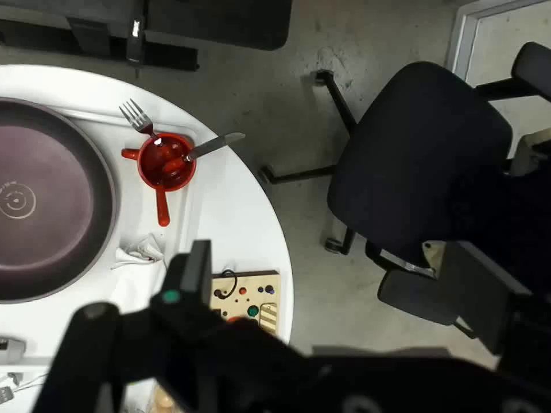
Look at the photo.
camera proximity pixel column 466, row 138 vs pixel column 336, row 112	pixel column 466, row 138
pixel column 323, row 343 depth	178 centimeters
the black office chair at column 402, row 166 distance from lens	115 centimeters
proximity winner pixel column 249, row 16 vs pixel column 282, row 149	pixel column 249, row 16
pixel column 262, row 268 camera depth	81 centimeters
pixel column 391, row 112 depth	114 centimeters
